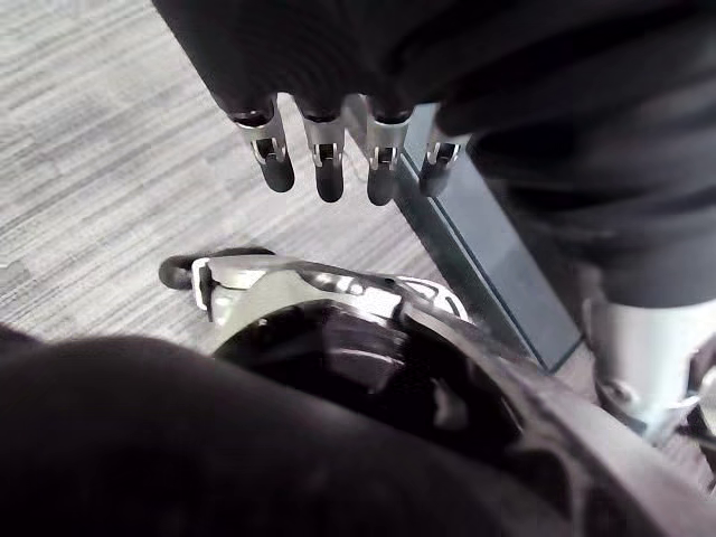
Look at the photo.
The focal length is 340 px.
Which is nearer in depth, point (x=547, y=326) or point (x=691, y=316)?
point (x=691, y=316)
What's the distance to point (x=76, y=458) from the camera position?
6.5 cm
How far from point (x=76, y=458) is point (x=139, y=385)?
1.9 cm
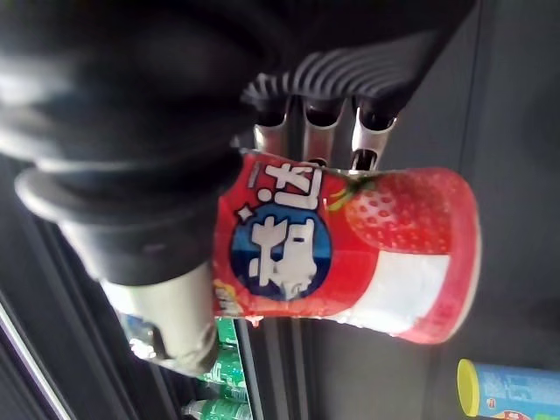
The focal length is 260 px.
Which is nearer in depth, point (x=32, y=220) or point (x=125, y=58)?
point (x=125, y=58)
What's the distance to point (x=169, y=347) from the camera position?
7.3 cm
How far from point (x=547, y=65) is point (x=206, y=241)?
41.1 cm
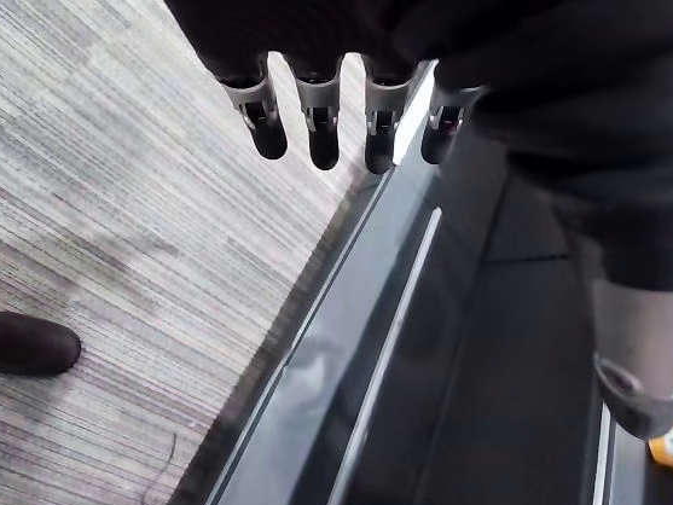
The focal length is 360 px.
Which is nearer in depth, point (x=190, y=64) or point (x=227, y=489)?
point (x=227, y=489)
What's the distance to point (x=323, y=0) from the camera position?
6.7 cm
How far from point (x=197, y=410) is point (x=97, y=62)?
54.4 cm
